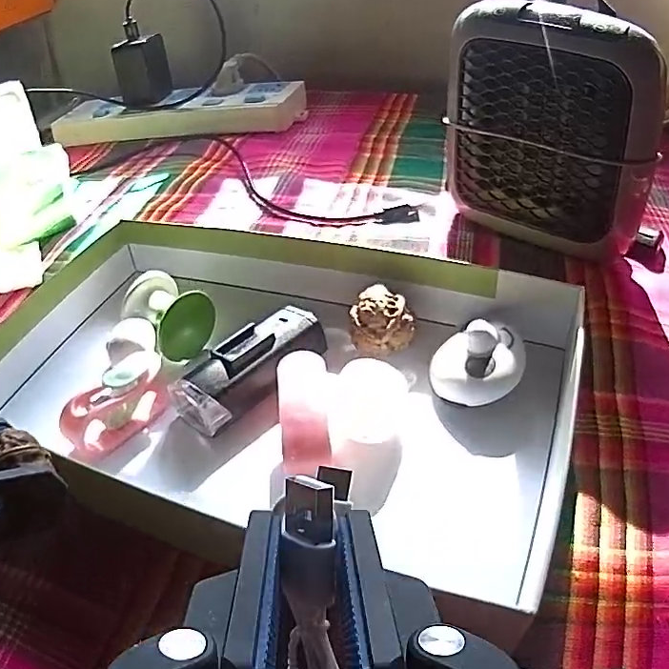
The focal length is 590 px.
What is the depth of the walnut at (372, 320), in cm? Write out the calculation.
Actual size ≈ 2.7 cm
Endpoints: (350, 320), (415, 320)
Apparent size = 415 − 350 = 65 px
Distance = focal length × actual size ÷ apparent size = 590 × 2.7 ÷ 65 = 24.5 cm
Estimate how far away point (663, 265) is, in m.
0.29
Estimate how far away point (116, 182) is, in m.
0.43
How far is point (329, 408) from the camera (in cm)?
20.7
